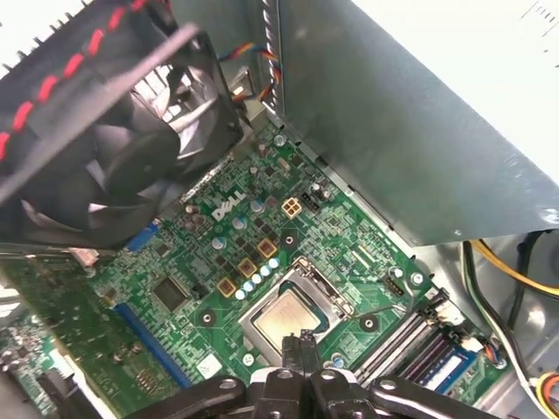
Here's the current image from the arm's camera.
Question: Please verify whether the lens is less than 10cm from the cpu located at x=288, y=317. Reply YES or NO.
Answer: NO

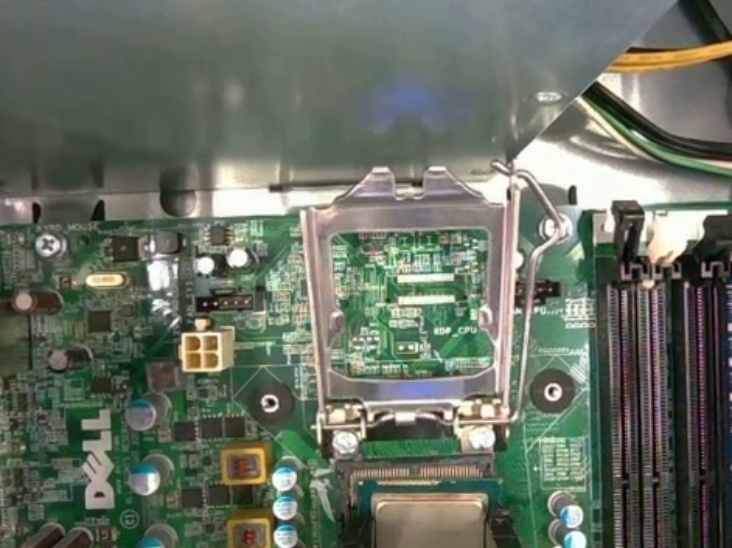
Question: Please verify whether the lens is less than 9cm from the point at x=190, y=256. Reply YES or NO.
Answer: NO

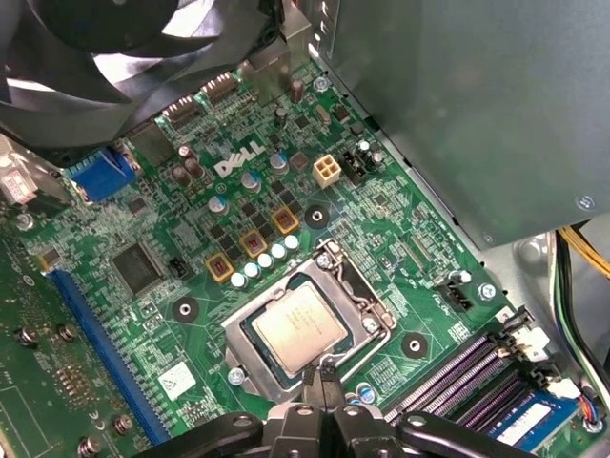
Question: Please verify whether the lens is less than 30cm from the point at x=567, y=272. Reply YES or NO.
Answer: YES

